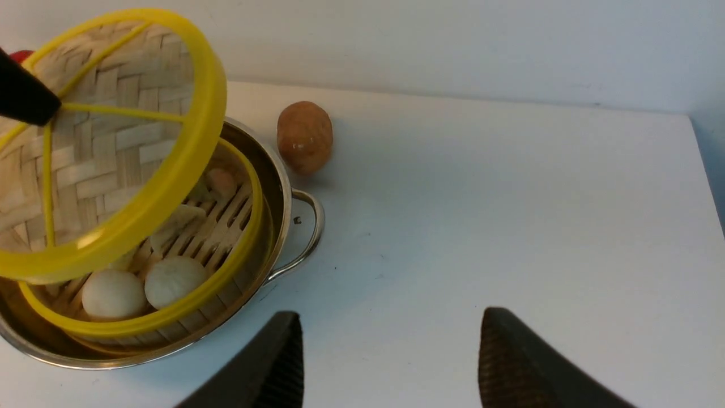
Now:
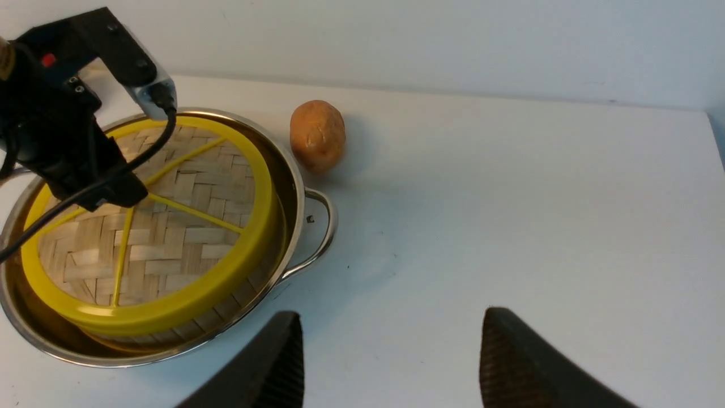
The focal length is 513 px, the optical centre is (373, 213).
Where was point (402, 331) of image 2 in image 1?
[389, 332]
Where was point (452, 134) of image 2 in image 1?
[439, 136]
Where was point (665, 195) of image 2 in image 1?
[648, 197]
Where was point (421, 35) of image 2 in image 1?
[408, 37]
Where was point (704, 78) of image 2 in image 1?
[686, 82]
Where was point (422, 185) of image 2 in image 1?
[409, 187]
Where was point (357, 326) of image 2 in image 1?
[343, 327]
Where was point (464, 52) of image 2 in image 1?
[451, 54]
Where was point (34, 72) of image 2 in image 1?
moved
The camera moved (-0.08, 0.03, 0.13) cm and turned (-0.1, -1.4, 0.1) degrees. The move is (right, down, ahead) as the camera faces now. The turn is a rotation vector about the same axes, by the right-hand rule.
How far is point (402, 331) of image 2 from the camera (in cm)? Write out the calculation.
Match in image 1: (389, 332)
Lens distortion: small
Without the rotation = (389, 332) rotated by (0.1, 1.4, -0.1) degrees = (402, 331)
Parallax in x = 402 - 402 = 0 px, too small to triangulate
Depth ≈ 48.3 cm
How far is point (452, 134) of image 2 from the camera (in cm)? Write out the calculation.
Match in image 1: (439, 136)
Lens distortion: small
Without the rotation = (439, 136) rotated by (0.1, 1.4, -0.1) degrees = (452, 135)
Parallax in y = 135 - 134 = 1 px, too small to triangulate
Depth ≈ 60.9 cm
